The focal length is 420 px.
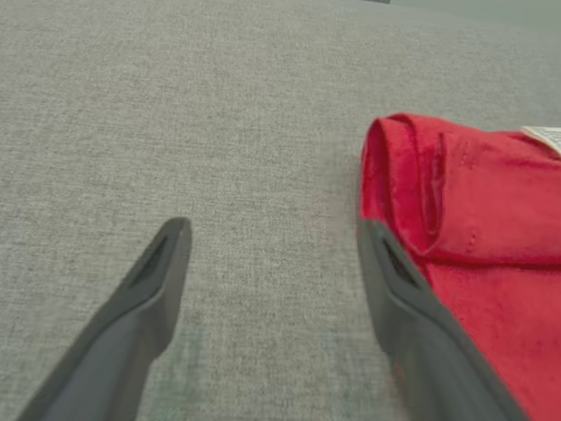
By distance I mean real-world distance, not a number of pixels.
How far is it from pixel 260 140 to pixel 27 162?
0.097 m

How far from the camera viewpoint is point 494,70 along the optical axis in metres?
0.265

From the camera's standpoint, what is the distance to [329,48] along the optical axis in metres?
0.254

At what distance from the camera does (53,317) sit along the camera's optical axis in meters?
0.122

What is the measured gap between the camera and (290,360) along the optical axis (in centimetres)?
12.6

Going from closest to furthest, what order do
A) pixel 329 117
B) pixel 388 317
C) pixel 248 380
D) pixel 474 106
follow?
1. pixel 388 317
2. pixel 248 380
3. pixel 329 117
4. pixel 474 106

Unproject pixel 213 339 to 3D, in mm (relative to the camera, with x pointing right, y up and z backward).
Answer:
(-20, -39, -126)

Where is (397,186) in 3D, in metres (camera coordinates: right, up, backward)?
(0.042, 0.009, -0.149)

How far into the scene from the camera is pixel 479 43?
297 millimetres

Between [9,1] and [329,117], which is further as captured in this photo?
[9,1]

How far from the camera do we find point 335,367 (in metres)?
0.126

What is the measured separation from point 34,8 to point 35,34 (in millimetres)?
39

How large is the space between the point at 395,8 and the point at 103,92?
0.248 m

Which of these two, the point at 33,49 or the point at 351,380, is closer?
the point at 351,380

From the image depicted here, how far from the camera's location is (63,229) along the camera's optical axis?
141 mm

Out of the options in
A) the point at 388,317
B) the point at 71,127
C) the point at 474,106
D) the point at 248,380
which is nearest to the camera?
the point at 388,317

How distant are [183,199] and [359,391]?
3.59 inches

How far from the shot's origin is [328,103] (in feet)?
0.697

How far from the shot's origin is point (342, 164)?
183 millimetres

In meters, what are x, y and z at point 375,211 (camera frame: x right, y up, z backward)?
(0.036, 0.000, -0.156)

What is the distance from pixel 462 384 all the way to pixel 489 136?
0.117m

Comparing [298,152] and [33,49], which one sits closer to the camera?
[298,152]

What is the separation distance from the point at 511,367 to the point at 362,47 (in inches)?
8.00
